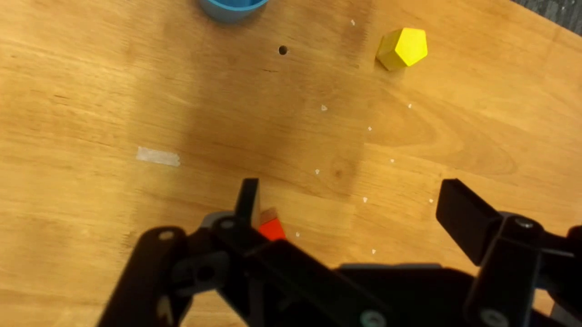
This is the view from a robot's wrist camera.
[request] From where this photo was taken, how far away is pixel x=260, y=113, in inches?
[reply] 14.4
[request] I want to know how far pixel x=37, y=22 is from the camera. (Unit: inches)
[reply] 12.0
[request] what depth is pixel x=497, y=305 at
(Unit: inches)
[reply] 2.8
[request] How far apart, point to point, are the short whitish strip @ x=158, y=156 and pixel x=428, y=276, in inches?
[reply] 12.3
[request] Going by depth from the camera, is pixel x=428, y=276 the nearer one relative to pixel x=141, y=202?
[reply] yes
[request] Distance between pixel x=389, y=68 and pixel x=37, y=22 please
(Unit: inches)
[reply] 14.1
